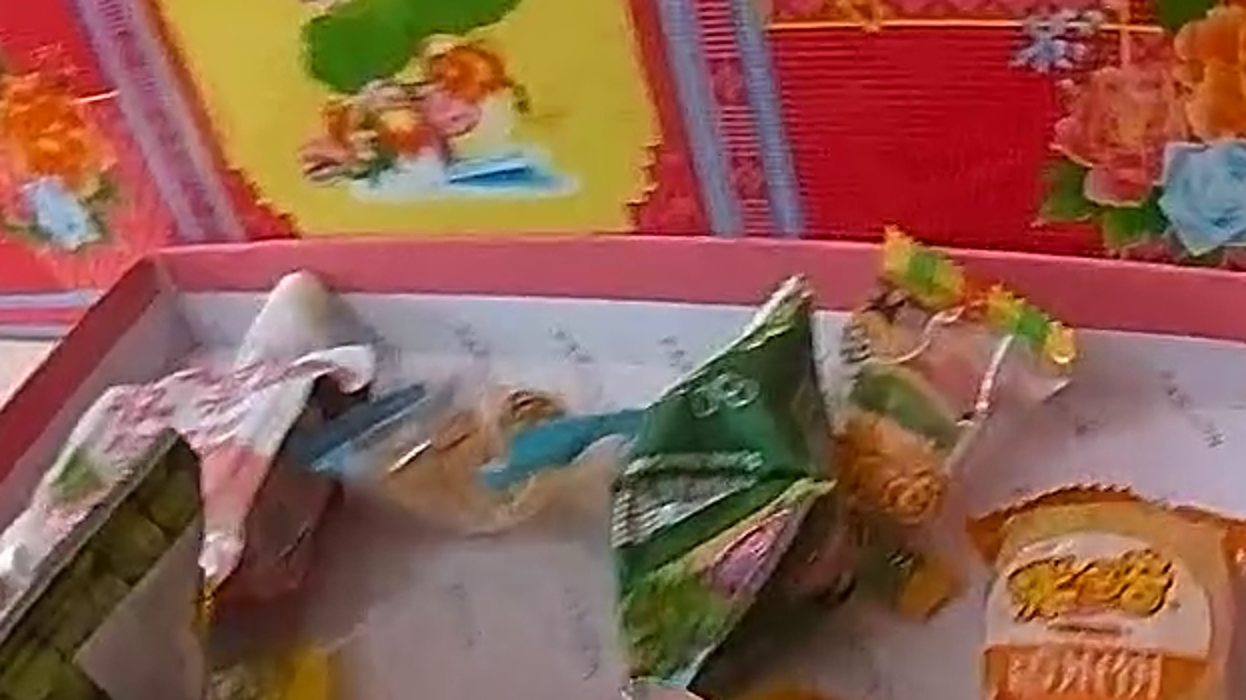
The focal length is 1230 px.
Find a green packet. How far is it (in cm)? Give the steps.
Pixel: (733, 529)
Edge pixels: (612, 511), (834, 473)
Apparent size = √((834 - 612)² + (511 - 473)²) = 225 px
Physical size ≈ 3.7 cm
Distance = focal length · physical size / apparent size = 1230 · 3.7 / 225 = 20.2 cm
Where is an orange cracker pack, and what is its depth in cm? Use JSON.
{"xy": [1111, 611], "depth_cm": 17.6}
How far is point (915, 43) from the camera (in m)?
0.206
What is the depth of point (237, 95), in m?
0.254
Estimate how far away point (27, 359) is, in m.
0.332
